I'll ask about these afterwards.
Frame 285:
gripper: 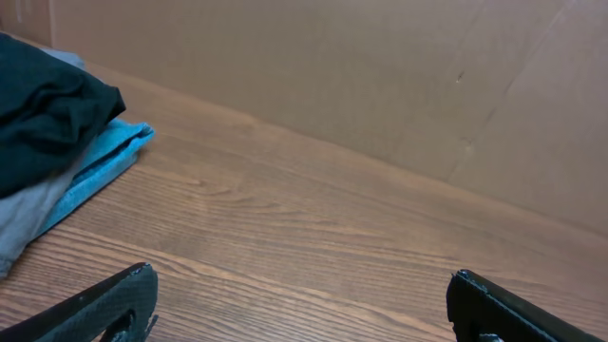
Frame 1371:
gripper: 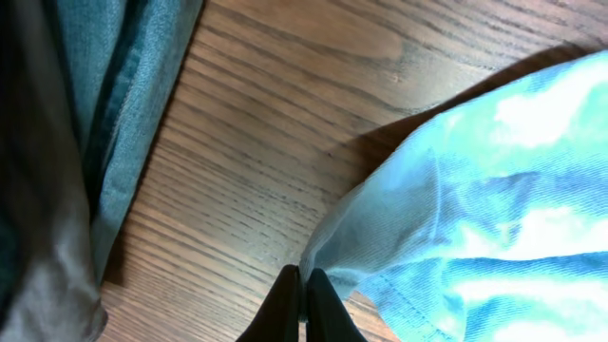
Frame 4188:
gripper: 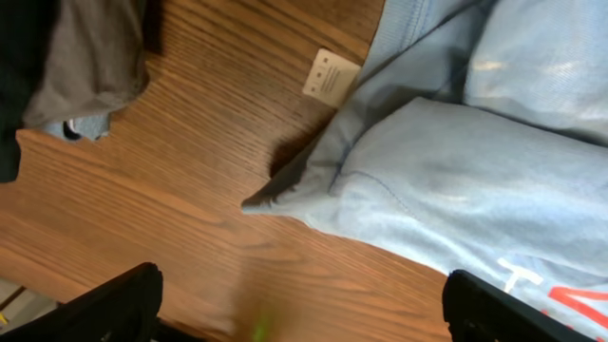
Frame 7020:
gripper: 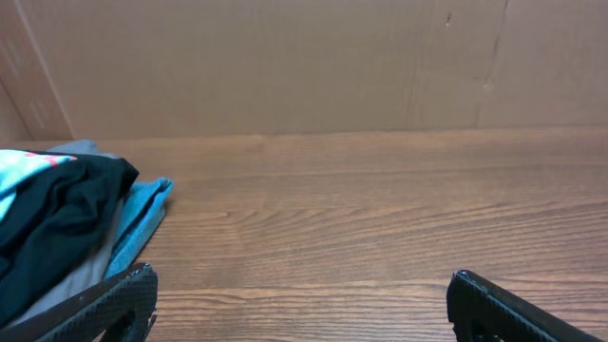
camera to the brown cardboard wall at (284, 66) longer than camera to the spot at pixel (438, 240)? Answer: Yep
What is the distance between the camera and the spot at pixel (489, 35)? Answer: The depth is 55.2 centimeters.
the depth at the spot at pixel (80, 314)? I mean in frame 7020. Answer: The camera is 6.4 centimeters from the spot at pixel (80, 314).
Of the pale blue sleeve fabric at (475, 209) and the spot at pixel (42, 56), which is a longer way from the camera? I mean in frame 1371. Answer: The pale blue sleeve fabric at (475, 209) is further away.
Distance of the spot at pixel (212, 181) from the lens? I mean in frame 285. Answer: Close to 39.2 centimeters.
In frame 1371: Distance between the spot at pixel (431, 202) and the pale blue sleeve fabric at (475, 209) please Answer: roughly 1.8 centimeters
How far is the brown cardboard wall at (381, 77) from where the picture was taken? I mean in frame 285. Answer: I'd estimate 56.5 centimeters.
